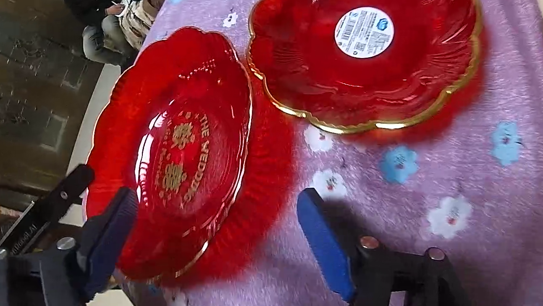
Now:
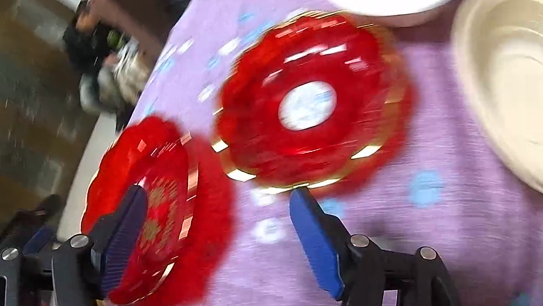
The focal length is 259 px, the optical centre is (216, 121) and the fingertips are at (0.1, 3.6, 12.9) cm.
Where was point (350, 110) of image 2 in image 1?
[419, 42]
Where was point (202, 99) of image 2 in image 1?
[226, 25]
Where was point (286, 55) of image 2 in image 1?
out of view
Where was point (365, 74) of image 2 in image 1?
[436, 3]
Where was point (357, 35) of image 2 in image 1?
out of view
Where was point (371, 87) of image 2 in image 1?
[444, 19]
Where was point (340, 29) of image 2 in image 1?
out of view
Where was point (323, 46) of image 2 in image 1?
out of view
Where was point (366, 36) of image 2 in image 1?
out of view
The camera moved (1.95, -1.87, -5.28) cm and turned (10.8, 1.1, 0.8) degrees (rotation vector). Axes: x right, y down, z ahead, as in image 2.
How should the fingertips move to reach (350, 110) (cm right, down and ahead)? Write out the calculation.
Match in image 1: (419, 42)
Lens distortion: too large to triangulate
Depth by eye ≈ 17.4 cm
Right of the camera ≈ 10.0 cm
Down from the camera ≈ -0.8 cm
Offset = (right, down, depth) − fingertips = (10.0, -0.8, 17.4) − (0.1, 3.6, 12.9) = (9.9, -4.4, 4.5) cm
Between the fingers? no
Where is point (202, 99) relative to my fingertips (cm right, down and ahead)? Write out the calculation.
Match in image 1: (226, 25)
Lens distortion: too large to triangulate
Depth by eye ≈ 30.6 cm
Right of the camera = (x − centre x) × depth / focal length = (202 − 216) × 30.6 / 259 = -1.7 cm
Down from the camera = (y − centre y) × depth / focal length = (99 − 121) × 30.6 / 259 = -2.6 cm
Offset = (right, down, depth) − fingertips = (-1.7, -2.6, 30.6) − (0.1, 3.6, 12.9) = (-1.8, -6.2, 17.7) cm
Between the fingers? no
